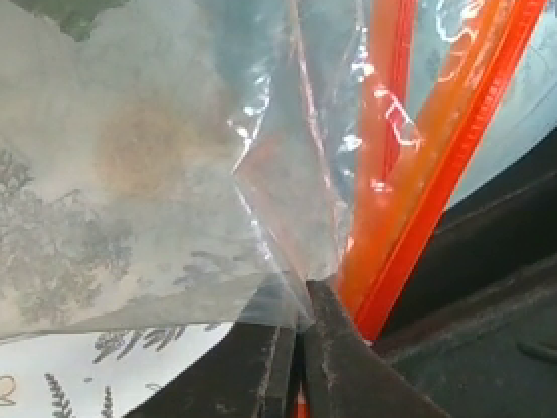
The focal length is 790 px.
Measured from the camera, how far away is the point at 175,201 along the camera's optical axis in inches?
11.52

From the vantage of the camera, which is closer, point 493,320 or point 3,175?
point 493,320

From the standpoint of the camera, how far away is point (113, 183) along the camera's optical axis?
27.4 centimetres

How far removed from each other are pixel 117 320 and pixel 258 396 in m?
0.208

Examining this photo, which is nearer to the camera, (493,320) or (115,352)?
(493,320)

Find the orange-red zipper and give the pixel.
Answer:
(483, 15)

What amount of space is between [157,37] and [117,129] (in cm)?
3.4

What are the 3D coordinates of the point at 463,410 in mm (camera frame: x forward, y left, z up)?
(150, -36, -39)

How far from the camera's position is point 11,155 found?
9.52 inches

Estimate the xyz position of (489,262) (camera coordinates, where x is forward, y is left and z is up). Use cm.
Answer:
(16.8, -4.5, -1.1)

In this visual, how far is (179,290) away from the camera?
0.303 m

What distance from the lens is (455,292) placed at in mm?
167

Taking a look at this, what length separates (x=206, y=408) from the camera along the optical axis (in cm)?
8.5

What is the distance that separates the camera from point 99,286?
0.912ft

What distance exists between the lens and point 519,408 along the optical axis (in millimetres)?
153

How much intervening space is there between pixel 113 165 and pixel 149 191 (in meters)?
0.019
